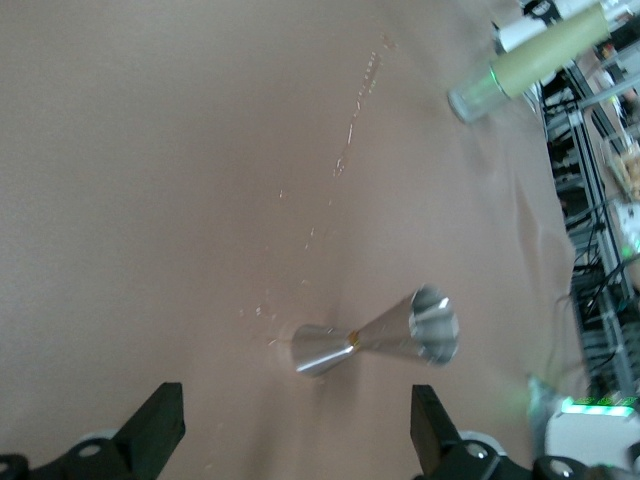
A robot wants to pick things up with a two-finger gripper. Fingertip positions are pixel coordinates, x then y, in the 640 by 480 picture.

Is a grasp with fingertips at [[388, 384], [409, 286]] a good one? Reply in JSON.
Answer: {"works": true}

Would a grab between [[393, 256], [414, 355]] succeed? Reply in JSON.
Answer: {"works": false, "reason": "finger_hits_object"}

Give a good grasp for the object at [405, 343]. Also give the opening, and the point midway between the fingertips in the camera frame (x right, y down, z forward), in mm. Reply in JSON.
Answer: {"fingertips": [[387, 281], [411, 387]], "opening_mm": 69, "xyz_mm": [50, 58, 254]}

